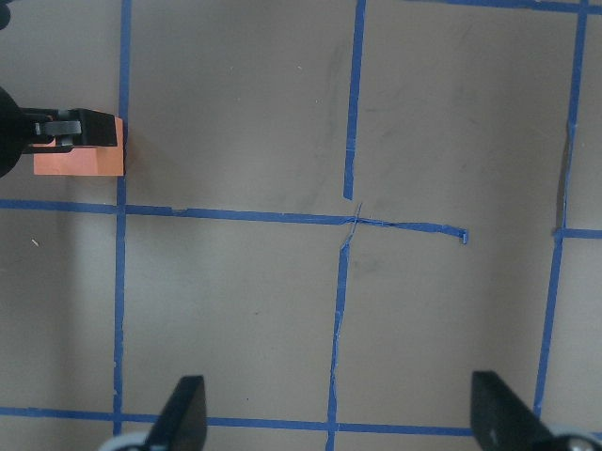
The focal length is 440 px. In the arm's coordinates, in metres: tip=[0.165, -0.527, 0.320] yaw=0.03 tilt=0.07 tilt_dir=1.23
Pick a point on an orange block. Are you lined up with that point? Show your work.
Orange block: at (85, 160)
Going straight down, the gripper lands at: (309, 267)
Offset right in the picture ≈ -0.210 m
Offset up in the picture ≈ 0.115 m
Picture right, in the arm's axes = (cos(yaw), sin(yaw)) = (cos(0.03), sin(0.03)) = (1.000, 0.030)
Picture up, in the arm's axes = (-sin(yaw), cos(yaw)) = (-0.030, 1.000)
Move = offset right × picture right + offset up × picture up = -0.210 × (1.000, 0.030) + 0.115 × (-0.030, 1.000) = (-0.213, 0.109) m
Goal = tip + move = (0.165, -0.527) + (-0.213, 0.109) = (-0.048, -0.418) m
Length of the move = √((-0.213)² + 0.109²) = 0.239 m
Lined up (within 0.02 m)? 0.239 ≥ 0.02, so no
